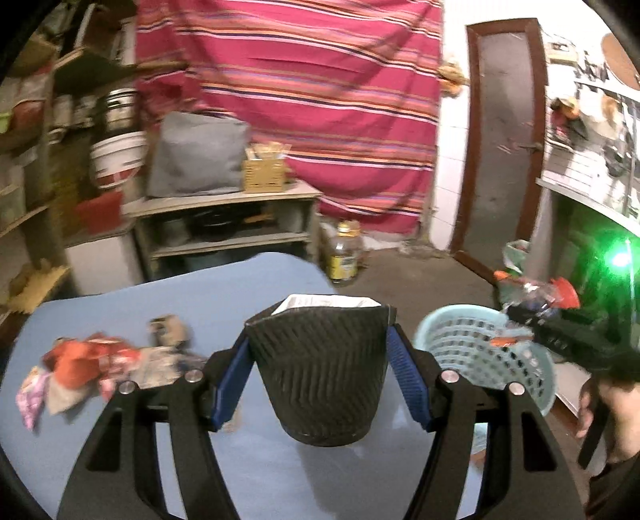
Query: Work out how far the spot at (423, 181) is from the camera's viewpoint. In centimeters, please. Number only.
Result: 157.3
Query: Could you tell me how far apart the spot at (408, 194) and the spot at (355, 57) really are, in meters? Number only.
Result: 0.976
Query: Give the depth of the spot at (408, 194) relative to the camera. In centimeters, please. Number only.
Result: 158.1
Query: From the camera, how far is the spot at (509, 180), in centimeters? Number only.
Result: 114.2
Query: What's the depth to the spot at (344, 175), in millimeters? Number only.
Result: 1365
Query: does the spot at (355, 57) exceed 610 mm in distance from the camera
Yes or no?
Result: yes
